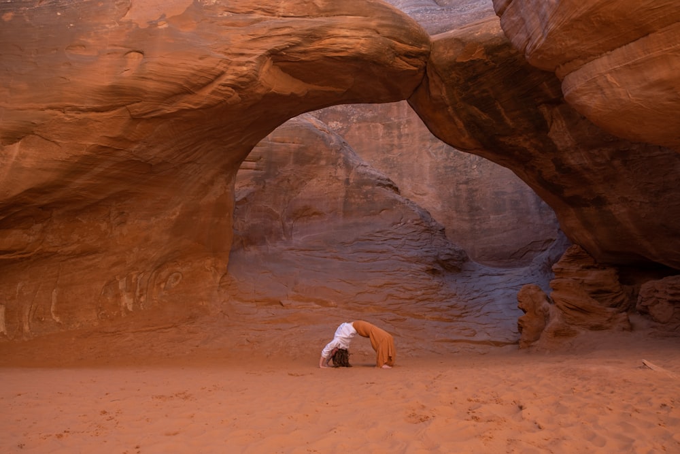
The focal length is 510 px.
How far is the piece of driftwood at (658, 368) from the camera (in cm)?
546.1
